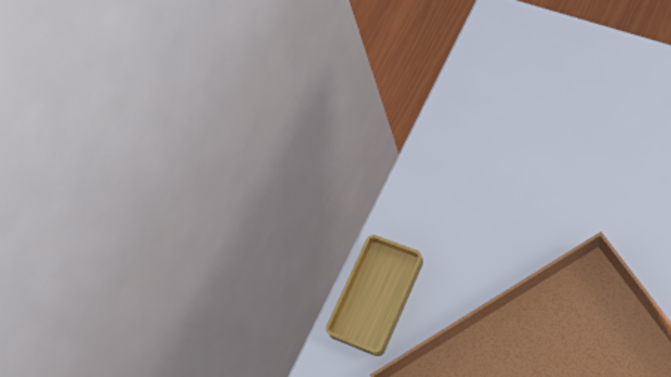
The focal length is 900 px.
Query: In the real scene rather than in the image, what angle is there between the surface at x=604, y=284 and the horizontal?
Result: 0 degrees
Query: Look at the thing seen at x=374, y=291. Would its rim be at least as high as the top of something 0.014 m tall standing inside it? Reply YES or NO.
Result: NO
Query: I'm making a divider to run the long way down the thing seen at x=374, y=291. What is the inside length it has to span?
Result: 0.070 m
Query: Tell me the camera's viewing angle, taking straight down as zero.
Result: 27 degrees
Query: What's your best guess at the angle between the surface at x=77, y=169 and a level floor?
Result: 90 degrees
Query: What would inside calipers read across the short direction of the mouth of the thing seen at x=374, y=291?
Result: 0.036 m
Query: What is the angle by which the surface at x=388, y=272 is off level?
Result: 0 degrees
